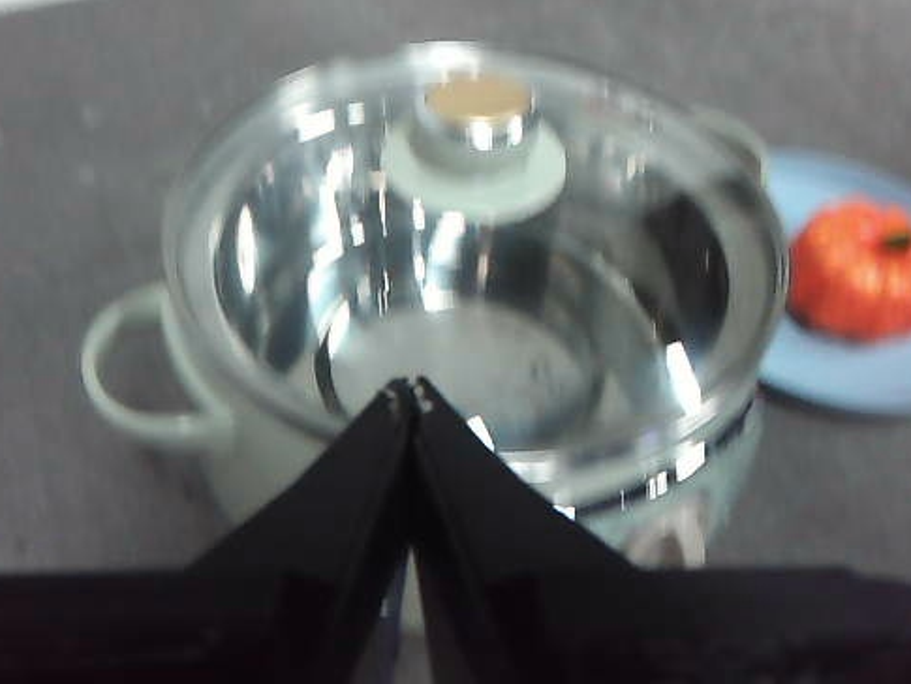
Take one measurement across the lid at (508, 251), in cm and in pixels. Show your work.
True span ≈ 23.9 cm
Opposite edges: (165, 215), (784, 280)
Apparent span = √((784 − 165)² + (280 − 215)²) = 622 px
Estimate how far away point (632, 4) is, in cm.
74.2
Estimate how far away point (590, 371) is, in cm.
42.1
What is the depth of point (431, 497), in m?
0.097
